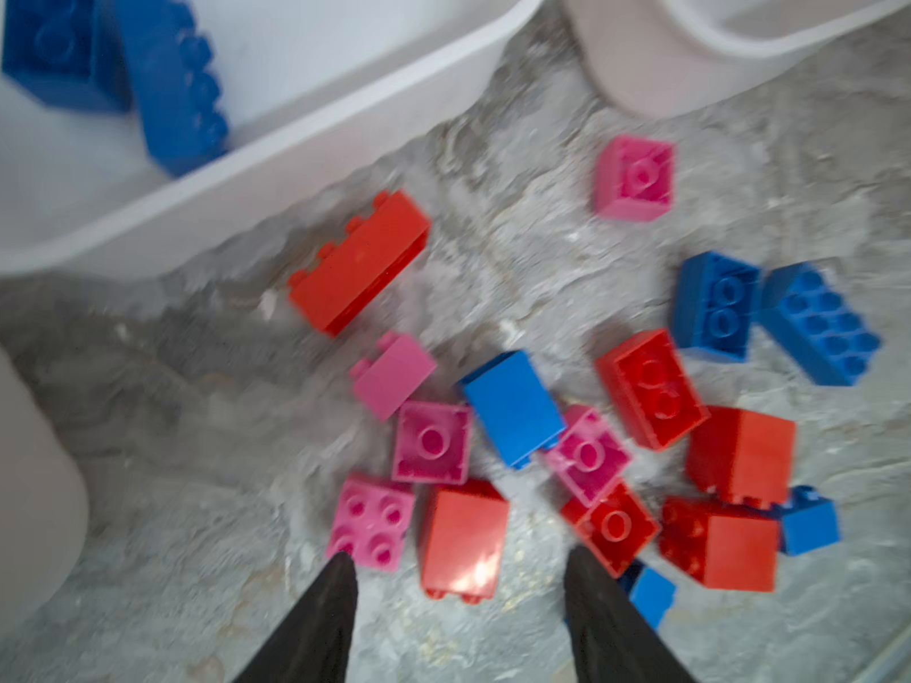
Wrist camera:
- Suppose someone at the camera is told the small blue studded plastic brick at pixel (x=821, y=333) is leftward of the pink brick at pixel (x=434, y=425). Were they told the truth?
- no
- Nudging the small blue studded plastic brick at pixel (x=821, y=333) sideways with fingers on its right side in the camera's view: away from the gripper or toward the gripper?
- toward the gripper
